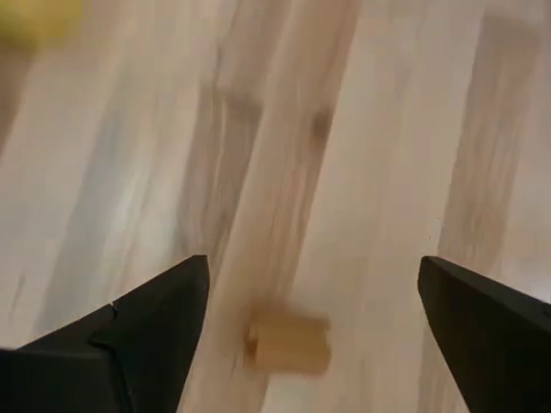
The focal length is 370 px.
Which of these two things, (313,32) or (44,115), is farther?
(313,32)

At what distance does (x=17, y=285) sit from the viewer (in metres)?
0.203

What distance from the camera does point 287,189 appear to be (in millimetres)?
228

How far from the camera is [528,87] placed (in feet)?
0.851

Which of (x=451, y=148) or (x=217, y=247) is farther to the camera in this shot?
(x=451, y=148)

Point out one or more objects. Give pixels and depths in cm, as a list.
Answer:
- small tan block (289, 342): 19.6 cm

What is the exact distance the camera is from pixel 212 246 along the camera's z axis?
0.219 meters

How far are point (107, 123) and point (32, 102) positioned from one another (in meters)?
0.042

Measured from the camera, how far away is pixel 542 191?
0.253m

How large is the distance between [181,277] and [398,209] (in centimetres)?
18.0

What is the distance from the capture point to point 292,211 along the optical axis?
227mm

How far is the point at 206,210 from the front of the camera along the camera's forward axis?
22.0cm

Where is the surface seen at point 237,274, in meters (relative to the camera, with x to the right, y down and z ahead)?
(-0.022, 0.040, 0.219)

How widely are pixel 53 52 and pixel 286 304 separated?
0.199m

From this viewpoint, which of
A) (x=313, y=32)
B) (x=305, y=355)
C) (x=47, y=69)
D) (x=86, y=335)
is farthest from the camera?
(x=313, y=32)

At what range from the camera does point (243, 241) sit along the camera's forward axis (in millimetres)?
222

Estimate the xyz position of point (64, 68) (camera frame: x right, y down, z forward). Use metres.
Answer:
(-0.121, -0.080, 0.216)

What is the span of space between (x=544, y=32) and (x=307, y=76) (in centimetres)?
18.5
